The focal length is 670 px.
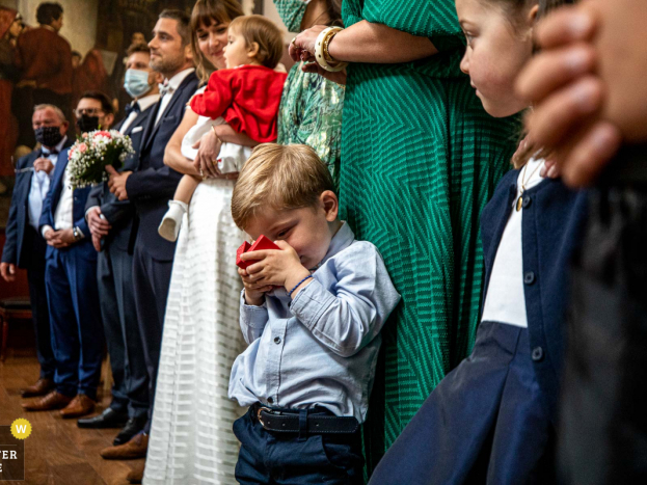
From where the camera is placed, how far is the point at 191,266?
8.44 ft

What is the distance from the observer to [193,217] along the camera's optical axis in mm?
2623

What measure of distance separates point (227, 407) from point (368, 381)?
2.67ft

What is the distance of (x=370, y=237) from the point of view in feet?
5.70

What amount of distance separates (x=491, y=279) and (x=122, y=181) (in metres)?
3.10

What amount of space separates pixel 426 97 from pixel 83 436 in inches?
133

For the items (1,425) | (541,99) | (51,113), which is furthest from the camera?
(51,113)

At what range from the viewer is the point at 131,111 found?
4893mm

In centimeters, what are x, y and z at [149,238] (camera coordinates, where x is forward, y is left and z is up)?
(342, 89, 2)

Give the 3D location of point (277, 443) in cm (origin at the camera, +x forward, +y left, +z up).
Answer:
(168, 11, -50)

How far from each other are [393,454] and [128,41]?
9402mm

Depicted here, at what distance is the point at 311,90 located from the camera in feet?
7.29

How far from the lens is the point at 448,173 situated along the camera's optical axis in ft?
5.17

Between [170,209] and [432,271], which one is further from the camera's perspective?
[170,209]

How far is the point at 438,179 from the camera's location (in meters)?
1.56

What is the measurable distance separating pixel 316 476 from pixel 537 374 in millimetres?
848

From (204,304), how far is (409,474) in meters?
1.48

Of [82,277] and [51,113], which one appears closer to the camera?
[82,277]

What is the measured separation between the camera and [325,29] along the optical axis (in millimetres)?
1806

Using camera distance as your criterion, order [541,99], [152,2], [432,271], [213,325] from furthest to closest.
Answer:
[152,2], [213,325], [432,271], [541,99]

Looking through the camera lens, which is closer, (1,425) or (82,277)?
(1,425)

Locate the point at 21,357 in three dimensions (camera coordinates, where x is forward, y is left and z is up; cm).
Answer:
(761, 343, -131)

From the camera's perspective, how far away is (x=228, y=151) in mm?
2541
